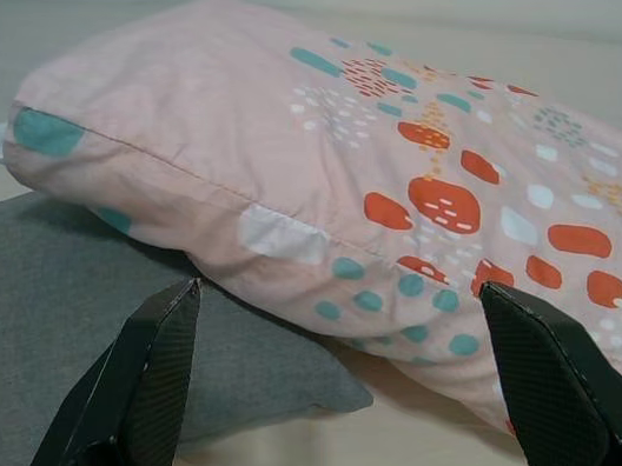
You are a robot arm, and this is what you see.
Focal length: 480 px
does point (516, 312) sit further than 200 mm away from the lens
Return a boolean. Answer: false
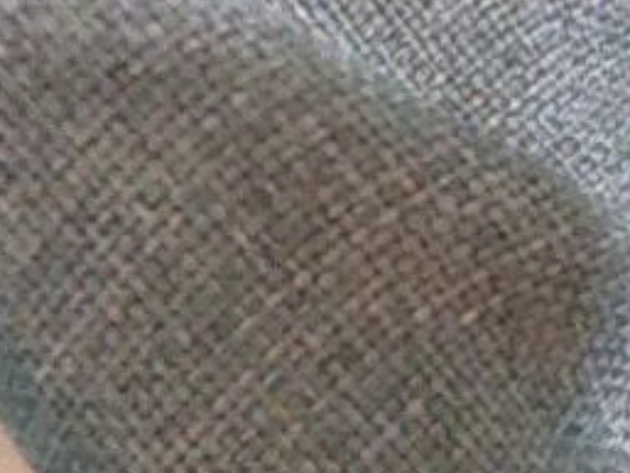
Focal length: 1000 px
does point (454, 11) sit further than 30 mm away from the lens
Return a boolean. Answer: true
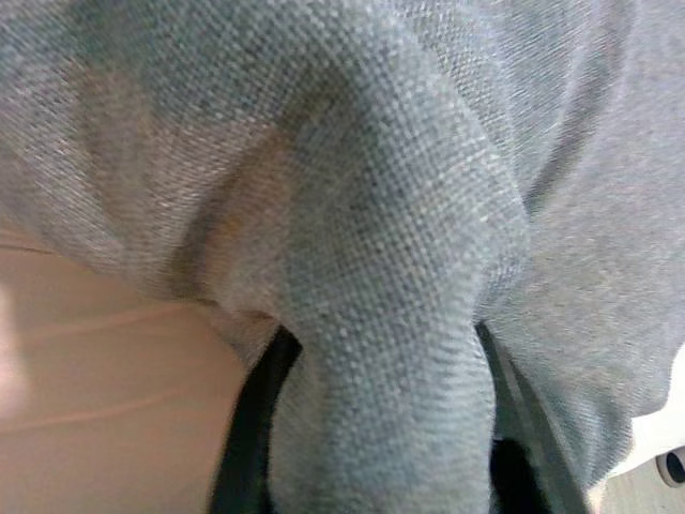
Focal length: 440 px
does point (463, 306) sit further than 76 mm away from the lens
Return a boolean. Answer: false
